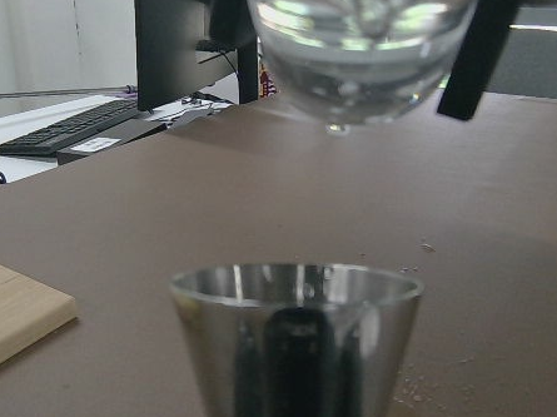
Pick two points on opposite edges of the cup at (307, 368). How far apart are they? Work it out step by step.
True size ≈ 3.9 cm
Endpoints: (194, 368), (397, 368)
Size in the image = 397 − 194 = 203 px
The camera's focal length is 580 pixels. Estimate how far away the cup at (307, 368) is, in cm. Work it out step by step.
Depth = focal length × true size ÷ size in the image = 580 × 3.9 ÷ 203 = 11.1 cm
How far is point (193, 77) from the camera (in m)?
1.080
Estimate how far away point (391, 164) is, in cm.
76.8
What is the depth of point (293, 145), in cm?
85.5
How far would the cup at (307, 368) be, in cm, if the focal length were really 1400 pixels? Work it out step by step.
Depth = focal length × true size ÷ size in the image = 1400 × 3.9 ÷ 203 = 26.9 cm
